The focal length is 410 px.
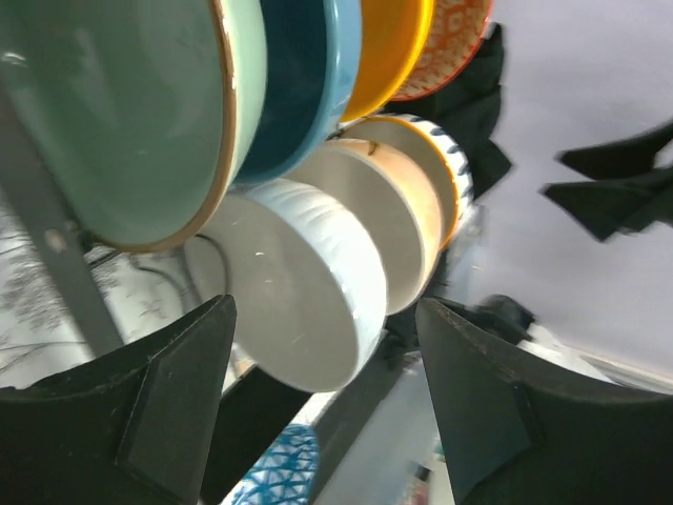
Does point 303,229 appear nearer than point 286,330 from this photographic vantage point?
Yes

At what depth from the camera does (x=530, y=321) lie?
55.2cm

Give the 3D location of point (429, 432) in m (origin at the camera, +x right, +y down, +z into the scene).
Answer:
(0.219, 0.381, 0.886)

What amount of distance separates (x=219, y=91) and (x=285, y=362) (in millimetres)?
154

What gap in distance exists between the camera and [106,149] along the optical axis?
0.13m

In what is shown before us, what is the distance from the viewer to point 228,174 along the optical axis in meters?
0.10

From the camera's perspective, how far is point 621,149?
1.413 feet

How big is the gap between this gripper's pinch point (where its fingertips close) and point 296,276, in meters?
0.04

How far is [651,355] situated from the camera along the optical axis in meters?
0.75

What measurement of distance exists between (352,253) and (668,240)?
700 millimetres

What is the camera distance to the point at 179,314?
25.0cm

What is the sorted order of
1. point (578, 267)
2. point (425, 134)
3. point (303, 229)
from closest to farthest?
point (303, 229), point (425, 134), point (578, 267)

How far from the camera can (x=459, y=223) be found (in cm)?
29.0

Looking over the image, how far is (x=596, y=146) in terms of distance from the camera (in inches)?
17.52

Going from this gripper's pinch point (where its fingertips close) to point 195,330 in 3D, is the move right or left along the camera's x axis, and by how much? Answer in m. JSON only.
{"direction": "left", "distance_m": 0.034}

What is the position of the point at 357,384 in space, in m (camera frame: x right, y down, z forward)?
(0.035, 0.156, 0.502)

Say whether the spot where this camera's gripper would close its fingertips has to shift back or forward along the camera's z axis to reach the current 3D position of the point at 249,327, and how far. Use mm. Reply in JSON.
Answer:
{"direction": "forward", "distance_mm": 73}

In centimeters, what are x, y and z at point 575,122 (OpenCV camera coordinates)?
(38.1, -20.6, 62.8)

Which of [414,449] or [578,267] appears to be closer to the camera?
[578,267]

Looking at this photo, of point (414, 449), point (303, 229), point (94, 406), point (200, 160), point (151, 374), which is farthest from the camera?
point (414, 449)

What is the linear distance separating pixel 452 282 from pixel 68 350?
64.7 cm

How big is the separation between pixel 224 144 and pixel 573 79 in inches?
26.64

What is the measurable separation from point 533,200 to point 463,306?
28.4 cm

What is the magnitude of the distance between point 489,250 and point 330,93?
2.553ft

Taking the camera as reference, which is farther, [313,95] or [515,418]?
[313,95]

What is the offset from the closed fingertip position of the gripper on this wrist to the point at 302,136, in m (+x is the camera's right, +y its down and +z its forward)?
(-0.008, -0.061, -0.003)

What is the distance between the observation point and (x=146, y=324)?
9.14 inches
